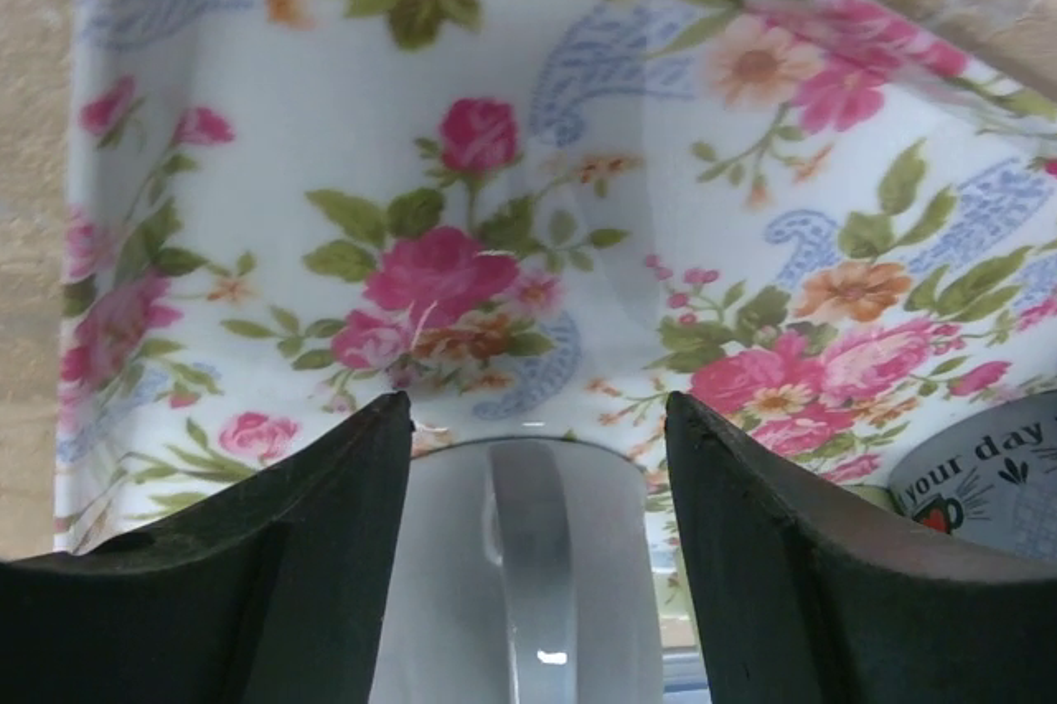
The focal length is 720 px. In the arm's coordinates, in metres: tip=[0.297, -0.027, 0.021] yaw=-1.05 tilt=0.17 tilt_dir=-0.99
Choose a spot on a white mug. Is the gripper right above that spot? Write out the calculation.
White mug: pixel (554, 571)
Spot straight below the gripper: (521, 391)
Gap right in the image ~ 0.002 m
Gap up in the image ~ -0.021 m
Image right, in the arm's axes = (cos(yaw), sin(yaw)) = (cos(-1.05), sin(-1.05)) = (0.498, -0.867)
Image up, in the arm's axes = (-sin(yaw), cos(yaw)) = (0.867, 0.498)
Move = gap right * image right + gap up * image up = 0.002 * (0.498, -0.867) + (-0.021) * (0.867, 0.498) = (-0.017, -0.012) m
New position = tip + move = (0.297, -0.027) + (-0.017, -0.012) = (0.280, -0.039) m
Length of the move = sqrt((-0.017)**2 + (-0.012)**2) = 0.021 m
Lined up (within 0.02 m)? 0.021 >= 0.02, so no
